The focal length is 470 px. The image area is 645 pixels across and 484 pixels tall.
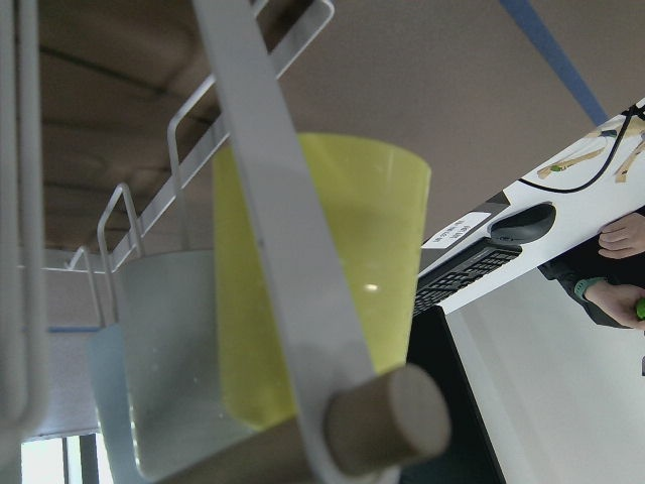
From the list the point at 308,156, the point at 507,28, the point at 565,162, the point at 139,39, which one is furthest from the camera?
the point at 565,162

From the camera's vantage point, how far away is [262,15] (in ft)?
0.63

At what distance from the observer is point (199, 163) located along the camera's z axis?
0.24m

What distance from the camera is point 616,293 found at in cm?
97.7

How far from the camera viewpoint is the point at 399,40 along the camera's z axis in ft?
0.76

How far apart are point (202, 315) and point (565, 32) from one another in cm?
24.8

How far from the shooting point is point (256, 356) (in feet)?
0.45

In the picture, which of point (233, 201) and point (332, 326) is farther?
point (233, 201)

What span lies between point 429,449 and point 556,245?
39.39 inches

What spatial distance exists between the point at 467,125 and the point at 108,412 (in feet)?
0.88

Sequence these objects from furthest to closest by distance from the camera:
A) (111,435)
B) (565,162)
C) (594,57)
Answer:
(565,162) > (594,57) > (111,435)

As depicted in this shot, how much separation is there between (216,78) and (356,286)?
0.216 feet

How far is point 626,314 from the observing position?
964mm

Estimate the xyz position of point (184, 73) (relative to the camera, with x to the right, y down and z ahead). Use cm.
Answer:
(-6.1, -7.4, 20.6)

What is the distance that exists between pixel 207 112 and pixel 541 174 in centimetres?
55.2

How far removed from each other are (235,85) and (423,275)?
793 millimetres

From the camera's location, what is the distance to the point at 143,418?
176 mm

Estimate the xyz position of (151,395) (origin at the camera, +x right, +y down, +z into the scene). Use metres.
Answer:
(-0.064, 0.058, 0.174)

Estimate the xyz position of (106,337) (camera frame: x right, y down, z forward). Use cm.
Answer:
(-10.7, 4.8, 23.0)

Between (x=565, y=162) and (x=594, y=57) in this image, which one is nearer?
(x=594, y=57)

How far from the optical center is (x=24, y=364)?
7.7cm

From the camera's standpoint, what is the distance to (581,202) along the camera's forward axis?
0.78 meters

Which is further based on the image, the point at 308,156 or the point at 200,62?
the point at 200,62
